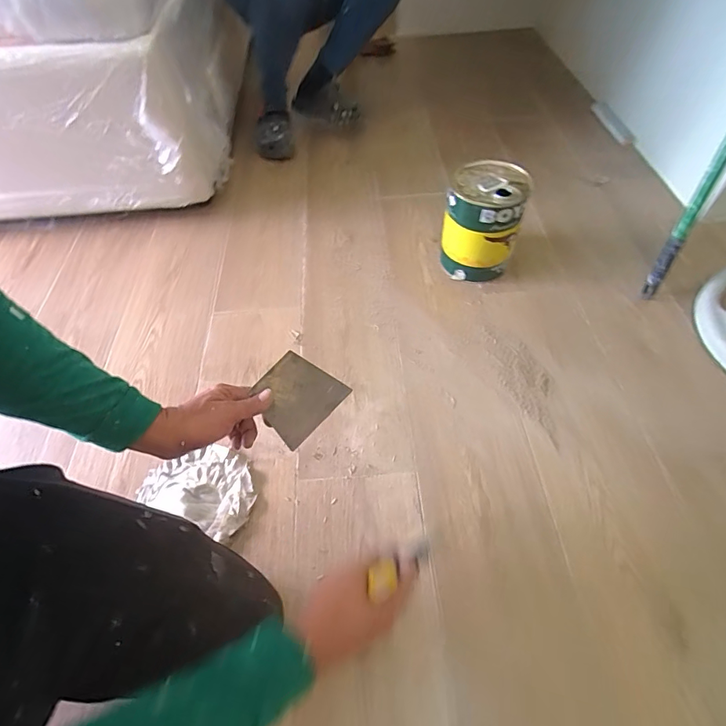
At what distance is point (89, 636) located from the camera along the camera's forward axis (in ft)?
1.331

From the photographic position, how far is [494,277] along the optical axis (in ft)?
3.153

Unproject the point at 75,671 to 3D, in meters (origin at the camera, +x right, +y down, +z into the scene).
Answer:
(-0.263, 0.282, 0.390)

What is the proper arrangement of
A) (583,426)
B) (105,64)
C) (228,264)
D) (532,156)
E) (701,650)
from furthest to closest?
1. (532,156)
2. (228,264)
3. (105,64)
4. (583,426)
5. (701,650)

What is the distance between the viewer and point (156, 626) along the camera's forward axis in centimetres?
43.7

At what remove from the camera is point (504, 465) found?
71.6 cm

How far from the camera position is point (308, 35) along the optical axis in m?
1.403

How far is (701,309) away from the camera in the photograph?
33.44 inches

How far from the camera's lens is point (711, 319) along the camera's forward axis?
0.841 m

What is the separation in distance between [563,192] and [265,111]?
943 mm

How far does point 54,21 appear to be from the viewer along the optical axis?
2.640 ft

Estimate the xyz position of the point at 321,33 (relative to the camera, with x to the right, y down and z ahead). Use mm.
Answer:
(-132, -1044, 1352)

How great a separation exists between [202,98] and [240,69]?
0.403 m

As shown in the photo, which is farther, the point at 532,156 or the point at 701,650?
the point at 532,156

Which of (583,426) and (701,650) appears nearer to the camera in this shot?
(701,650)

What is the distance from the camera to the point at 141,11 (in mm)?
850

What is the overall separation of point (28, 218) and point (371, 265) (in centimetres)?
91.5

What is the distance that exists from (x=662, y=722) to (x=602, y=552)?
7.63 inches

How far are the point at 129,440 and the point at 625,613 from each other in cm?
67.5

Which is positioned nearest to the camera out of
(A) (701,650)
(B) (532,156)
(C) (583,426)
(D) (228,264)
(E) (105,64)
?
(A) (701,650)

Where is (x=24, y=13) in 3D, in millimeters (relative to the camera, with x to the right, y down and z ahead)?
(-623, -644, 785)

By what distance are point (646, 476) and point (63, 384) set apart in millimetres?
818
